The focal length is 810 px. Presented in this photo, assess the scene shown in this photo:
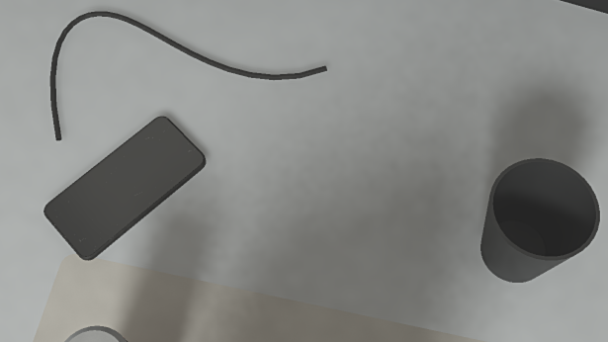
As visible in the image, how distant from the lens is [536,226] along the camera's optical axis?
2.322ft

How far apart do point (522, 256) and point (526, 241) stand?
105 millimetres

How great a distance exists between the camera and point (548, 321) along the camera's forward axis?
684 mm

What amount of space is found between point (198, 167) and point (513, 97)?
30.6cm

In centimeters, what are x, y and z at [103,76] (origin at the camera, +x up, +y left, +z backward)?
(9.3, 19.7, -78.5)

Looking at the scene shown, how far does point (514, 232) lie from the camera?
0.712m

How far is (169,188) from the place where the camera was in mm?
728

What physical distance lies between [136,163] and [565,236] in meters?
0.379

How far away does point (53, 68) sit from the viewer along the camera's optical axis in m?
0.784

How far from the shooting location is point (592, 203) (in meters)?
0.618

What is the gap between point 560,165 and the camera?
24.74 inches

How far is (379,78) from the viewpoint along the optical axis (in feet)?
2.560

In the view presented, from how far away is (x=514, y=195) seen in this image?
0.674m

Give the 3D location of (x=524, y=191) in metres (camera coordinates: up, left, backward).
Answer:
(-0.017, -0.182, -0.670)

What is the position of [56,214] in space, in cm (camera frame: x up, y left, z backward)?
(-3.9, 22.1, -71.9)
